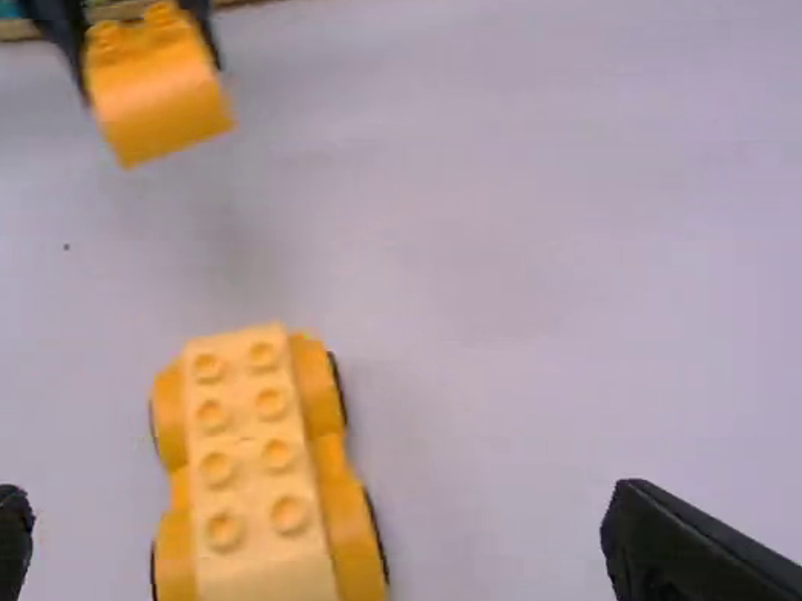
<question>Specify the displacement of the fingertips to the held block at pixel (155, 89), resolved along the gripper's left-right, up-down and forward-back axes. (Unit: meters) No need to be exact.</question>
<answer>left by 0.04 / up by 0.05 / forward by 0.09</answer>
